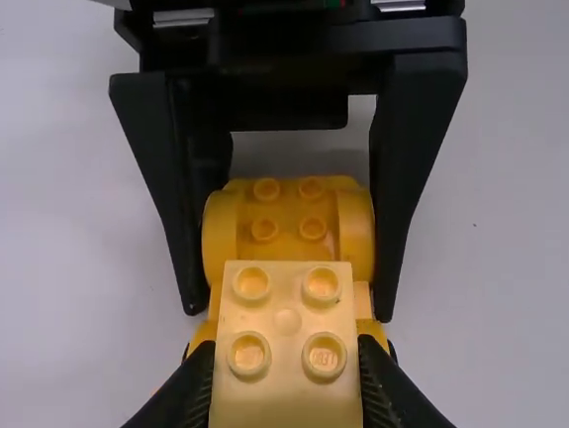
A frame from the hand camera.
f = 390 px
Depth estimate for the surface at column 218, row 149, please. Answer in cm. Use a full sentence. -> The surface at column 218, row 149 lies at roughly 14.6 cm from the camera.
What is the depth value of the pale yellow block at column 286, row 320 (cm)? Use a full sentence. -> Looking through the camera, the pale yellow block at column 286, row 320 is about 8.9 cm away.
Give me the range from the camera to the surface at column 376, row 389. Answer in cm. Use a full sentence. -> Looking through the camera, the surface at column 376, row 389 is about 6.9 cm away.
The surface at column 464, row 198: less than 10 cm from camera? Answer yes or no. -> No
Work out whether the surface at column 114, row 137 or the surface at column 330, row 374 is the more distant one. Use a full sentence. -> Looking at the surface at column 114, row 137 and the surface at column 330, row 374, the one further back is the surface at column 114, row 137.
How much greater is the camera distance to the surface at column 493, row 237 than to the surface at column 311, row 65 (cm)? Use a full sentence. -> Relative to the surface at column 311, row 65, the surface at column 493, row 237 is further back by 5.1 cm.
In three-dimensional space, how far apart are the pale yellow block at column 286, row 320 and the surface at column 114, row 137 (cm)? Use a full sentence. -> Going straight from the pale yellow block at column 286, row 320 to the surface at column 114, row 137 covers 14.7 cm.
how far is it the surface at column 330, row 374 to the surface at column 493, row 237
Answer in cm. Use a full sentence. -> The estimated distance from the surface at column 493, row 237 to the surface at column 330, row 374 is 10.9 cm.
